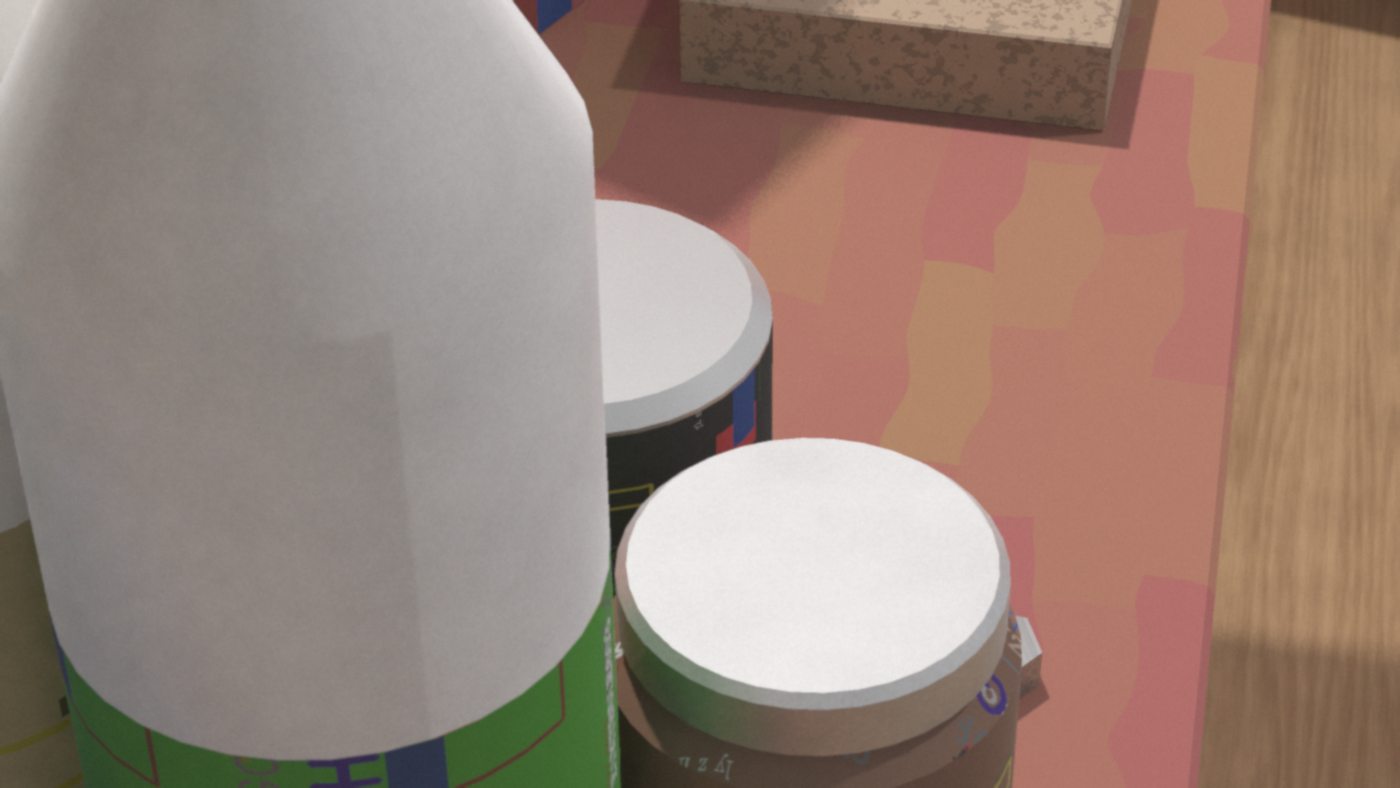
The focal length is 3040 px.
The range from the camera to the jar @ x=815, y=626 is 512 millimetres.
The direct distance between point x=646, y=257 and the jar @ x=815, y=626 works out to 123 millimetres.
In camera coordinates, point x=646, y=257 has a depth of 612 millimetres.
The distance between the lens and point x=856, y=281 is 785 millimetres.
